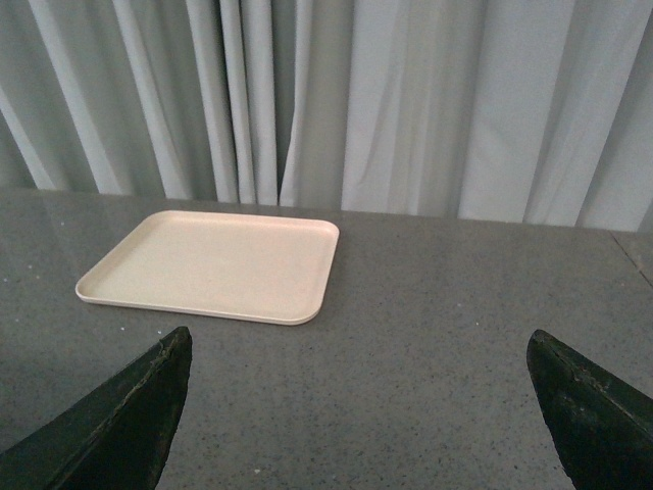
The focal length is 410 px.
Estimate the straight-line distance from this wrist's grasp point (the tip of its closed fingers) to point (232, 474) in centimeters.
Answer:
27.3

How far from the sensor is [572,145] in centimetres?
54.4

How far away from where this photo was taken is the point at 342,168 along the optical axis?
660 millimetres

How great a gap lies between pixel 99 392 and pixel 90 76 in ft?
2.334

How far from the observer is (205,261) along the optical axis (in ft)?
1.834

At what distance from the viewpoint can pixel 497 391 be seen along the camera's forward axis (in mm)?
377

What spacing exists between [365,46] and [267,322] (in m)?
0.365

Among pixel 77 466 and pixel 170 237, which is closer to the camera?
pixel 77 466

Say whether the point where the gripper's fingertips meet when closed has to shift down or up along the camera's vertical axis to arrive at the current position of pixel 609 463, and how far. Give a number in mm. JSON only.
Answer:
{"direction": "down", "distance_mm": 17}

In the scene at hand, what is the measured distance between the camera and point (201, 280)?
1.721 ft

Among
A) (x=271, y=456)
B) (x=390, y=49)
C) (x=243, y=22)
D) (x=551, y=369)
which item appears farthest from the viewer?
(x=243, y=22)

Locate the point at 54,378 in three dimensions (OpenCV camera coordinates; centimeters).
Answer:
(-26.5, 12.5, 39.2)

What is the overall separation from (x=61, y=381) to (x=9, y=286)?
0.208 metres

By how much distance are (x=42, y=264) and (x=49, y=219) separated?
0.145 meters

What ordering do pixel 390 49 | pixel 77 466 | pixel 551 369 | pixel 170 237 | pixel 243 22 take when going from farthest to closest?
1. pixel 170 237
2. pixel 243 22
3. pixel 390 49
4. pixel 551 369
5. pixel 77 466

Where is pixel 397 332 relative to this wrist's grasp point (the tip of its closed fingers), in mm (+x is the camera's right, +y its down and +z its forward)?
(69, 68, 344)

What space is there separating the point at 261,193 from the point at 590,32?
0.504 meters

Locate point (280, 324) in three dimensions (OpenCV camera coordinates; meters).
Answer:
(-0.052, 0.082, 0.452)

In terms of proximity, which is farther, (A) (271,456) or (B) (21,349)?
(B) (21,349)

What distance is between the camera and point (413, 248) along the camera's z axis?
591 mm

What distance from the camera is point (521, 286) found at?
20.14 inches

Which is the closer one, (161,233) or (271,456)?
(271,456)

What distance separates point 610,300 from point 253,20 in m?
0.575

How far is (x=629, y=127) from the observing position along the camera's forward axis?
0.534 meters

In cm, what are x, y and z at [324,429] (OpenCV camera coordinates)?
(-0.2, 15.3, 34.6)

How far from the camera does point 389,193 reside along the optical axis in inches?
25.29

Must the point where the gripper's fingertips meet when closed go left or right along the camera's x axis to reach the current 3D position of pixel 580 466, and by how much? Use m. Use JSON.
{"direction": "right", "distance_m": 0.043}
